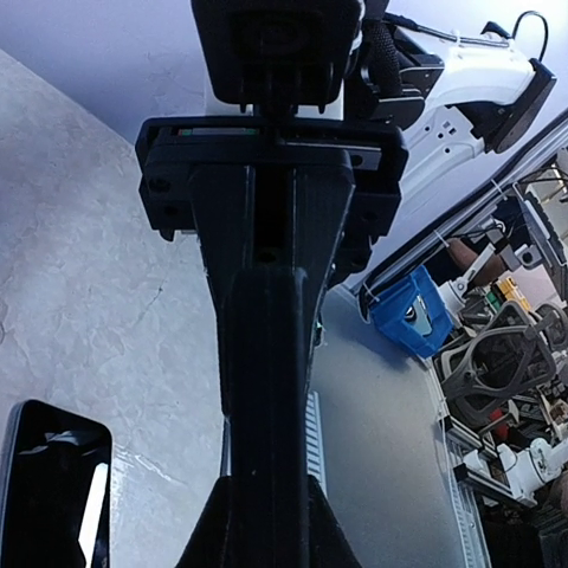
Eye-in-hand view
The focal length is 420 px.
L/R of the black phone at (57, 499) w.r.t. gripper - Left.
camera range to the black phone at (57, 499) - 217 millimeters.
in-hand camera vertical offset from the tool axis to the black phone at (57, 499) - Down 129 millimeters.
